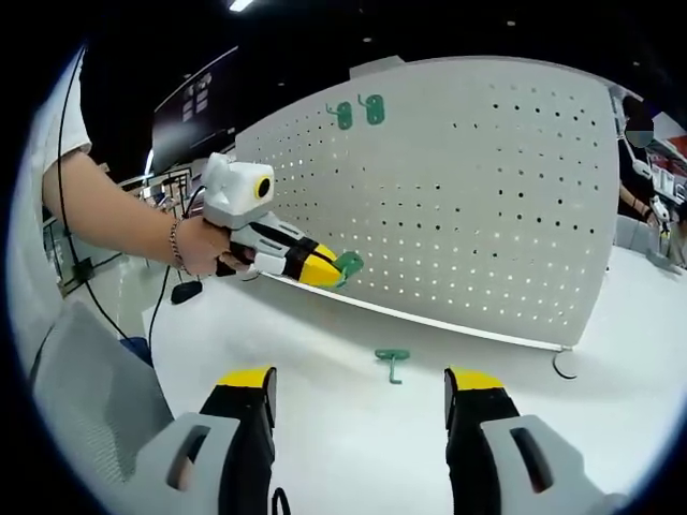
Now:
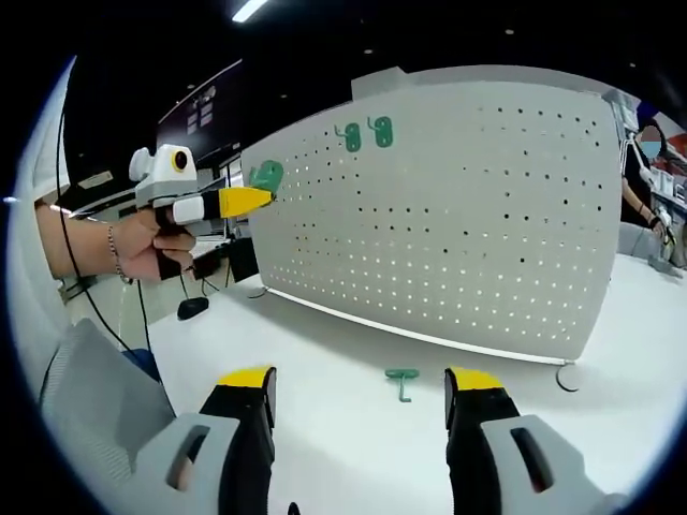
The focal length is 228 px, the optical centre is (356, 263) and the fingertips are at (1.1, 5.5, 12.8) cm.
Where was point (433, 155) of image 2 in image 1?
[424, 131]
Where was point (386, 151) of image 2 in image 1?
[378, 128]
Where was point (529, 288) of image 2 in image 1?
[524, 268]
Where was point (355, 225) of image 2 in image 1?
[346, 203]
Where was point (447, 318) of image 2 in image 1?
[439, 298]
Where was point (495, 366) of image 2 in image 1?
[488, 348]
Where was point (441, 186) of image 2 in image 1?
[433, 162]
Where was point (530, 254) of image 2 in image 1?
[525, 233]
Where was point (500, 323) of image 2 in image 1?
[495, 304]
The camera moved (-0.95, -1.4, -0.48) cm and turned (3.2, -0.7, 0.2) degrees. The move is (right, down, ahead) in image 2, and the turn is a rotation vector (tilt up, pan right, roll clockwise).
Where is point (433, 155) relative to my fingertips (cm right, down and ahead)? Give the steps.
Same point in image 1: (424, 131)
Lens distortion: too large to triangulate
Depth ~ 24.8 cm
Right of the camera ~ 9.5 cm
Down from the camera ~ -13.5 cm
From the fingertips = (right, down, depth) - fingertips = (9.5, -13.5, 24.8) - (1.1, 5.5, 12.8) = (8.4, -19.0, 12.0) cm
Between the fingers? no
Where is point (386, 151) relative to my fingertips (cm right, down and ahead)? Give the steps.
Same point in image 1: (378, 128)
Lens distortion: too large to triangulate
Depth ~ 27.9 cm
Right of the camera ~ 4.1 cm
Down from the camera ~ -15.1 cm
From the fingertips = (right, down, depth) - fingertips = (4.1, -15.1, 27.9) - (1.1, 5.5, 12.8) = (3.0, -20.6, 15.1) cm
Between the fingers? no
